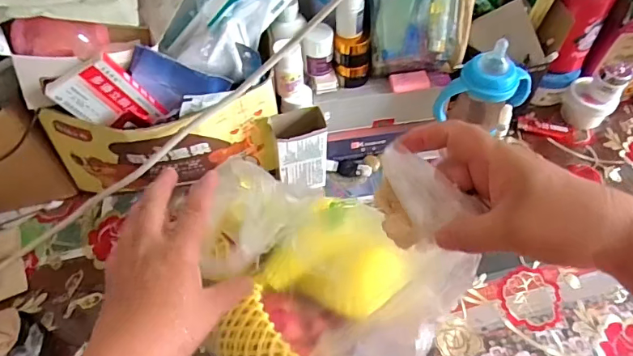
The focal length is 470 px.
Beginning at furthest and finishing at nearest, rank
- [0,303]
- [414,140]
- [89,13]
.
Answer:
[0,303], [89,13], [414,140]

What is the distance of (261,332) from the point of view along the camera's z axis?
16.73 inches

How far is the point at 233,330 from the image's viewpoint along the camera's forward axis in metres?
0.437

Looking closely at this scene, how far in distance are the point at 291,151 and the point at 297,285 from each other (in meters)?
0.182

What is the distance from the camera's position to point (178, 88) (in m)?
0.493

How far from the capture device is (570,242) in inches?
9.86

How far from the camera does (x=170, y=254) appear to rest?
0.309m

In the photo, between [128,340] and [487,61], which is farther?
[487,61]

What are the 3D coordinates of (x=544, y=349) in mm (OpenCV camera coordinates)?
(250, 187, 513)

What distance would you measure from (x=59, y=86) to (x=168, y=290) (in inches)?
10.70

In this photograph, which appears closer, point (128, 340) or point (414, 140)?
point (128, 340)

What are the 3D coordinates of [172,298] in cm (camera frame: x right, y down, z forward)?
(-9.0, 7.5, 29.3)

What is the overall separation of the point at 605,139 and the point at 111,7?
68.0cm

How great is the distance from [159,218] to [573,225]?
263 mm

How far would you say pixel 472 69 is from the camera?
0.564 metres

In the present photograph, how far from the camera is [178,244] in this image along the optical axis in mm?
315

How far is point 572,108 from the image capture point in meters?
0.708

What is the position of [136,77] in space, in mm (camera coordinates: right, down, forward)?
(-184, -103, 478)

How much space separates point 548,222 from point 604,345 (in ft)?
1.190

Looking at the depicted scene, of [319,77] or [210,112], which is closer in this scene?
[210,112]

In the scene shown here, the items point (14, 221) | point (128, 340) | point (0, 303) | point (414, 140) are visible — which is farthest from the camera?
point (14, 221)

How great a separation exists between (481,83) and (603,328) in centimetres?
31.0

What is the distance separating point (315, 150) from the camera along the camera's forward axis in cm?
56.8
